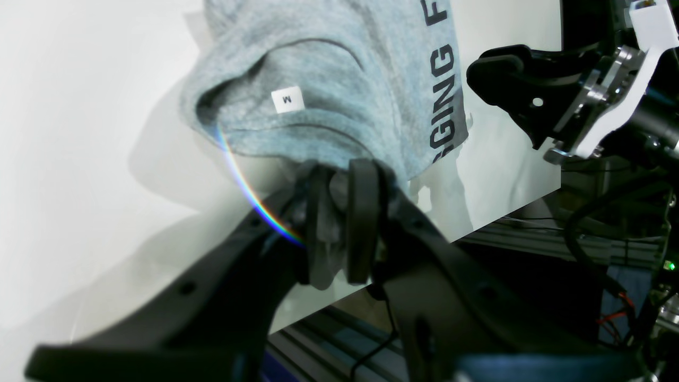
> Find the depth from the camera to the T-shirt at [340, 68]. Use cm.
It's about 14.4 cm away.
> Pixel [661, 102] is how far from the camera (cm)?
Estimated at 19.1 cm.
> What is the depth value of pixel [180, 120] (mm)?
Approximately 157 mm.
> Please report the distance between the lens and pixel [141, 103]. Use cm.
It's about 14.7 cm away.
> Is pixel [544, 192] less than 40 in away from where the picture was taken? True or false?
True.
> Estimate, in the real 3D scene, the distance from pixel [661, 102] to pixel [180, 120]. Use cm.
About 30.8 cm.
